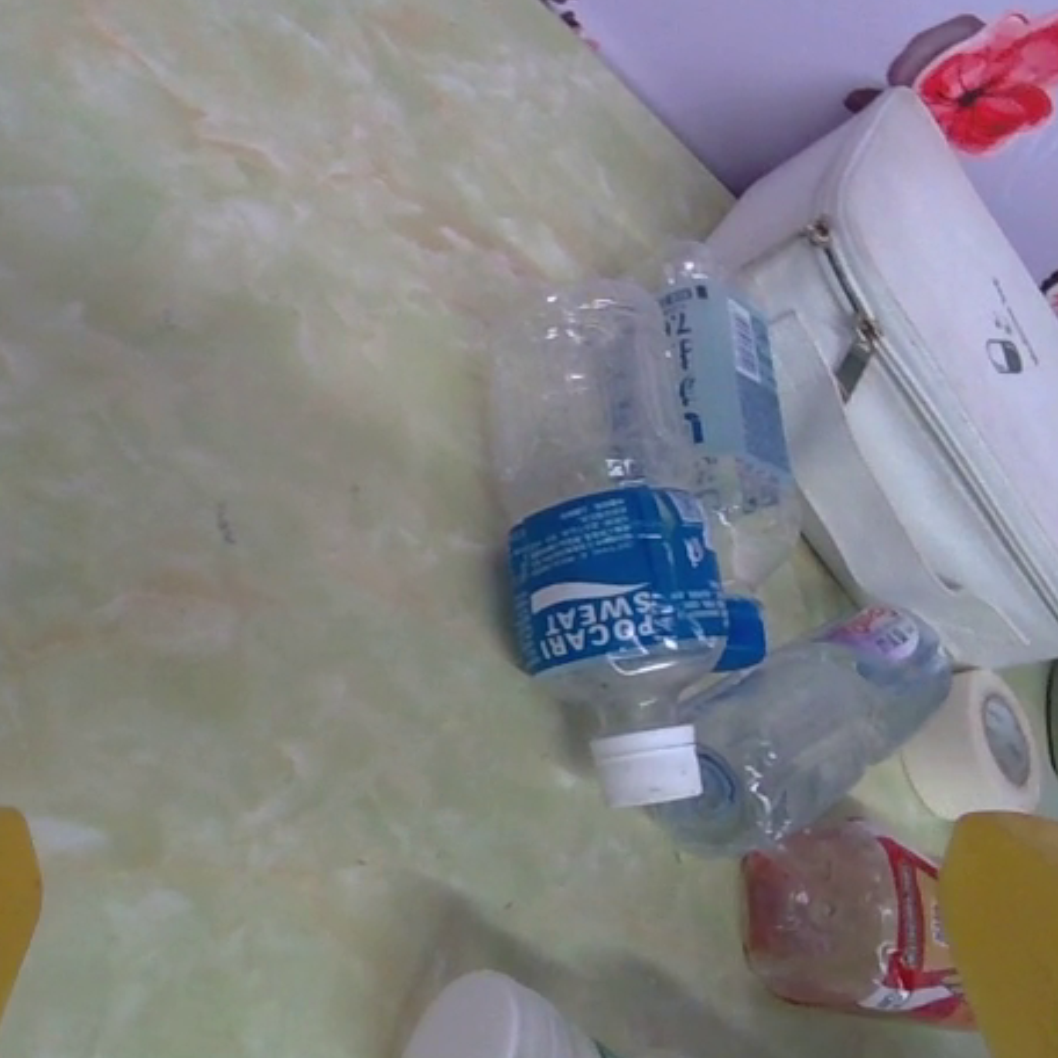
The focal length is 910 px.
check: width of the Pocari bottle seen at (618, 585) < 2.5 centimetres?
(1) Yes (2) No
2
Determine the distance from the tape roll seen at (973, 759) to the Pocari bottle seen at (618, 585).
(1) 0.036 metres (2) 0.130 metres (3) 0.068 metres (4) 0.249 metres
4
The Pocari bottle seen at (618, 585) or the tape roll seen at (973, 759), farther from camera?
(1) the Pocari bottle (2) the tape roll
2
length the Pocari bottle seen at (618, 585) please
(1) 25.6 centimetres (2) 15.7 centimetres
2
